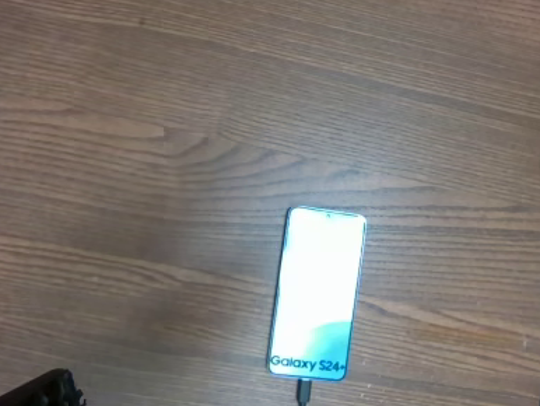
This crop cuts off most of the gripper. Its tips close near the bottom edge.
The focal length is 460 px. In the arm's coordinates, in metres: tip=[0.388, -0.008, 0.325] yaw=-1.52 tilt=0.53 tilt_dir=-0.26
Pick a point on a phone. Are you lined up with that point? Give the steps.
Phone: pixel (318, 286)
Going straight down, the gripper lands at: (233, 288)
Offset right in the picture ≈ 0.078 m
Offset up in the picture ≈ 0.002 m
Picture right, in the arm's axes = (cos(yaw), sin(yaw)) = (cos(-1.52), sin(-1.52)) = (0.051, -0.999)
Picture up, in the arm's axes = (-sin(yaw), cos(yaw)) = (0.999, 0.051)
Move = offset right · picture right + offset up · picture up = 0.078 · (0.051, -0.999) + 0.002 · (0.999, 0.051) = (0.006, -0.078) m
New position = tip + move = (0.388, -0.008) + (0.006, -0.078) = (0.394, -0.086) m
Distance to move = √(0.006² + (-0.078)²) = 0.078 m
Lined up (within 0.02 m)? 0.078 ≥ 0.02, so no
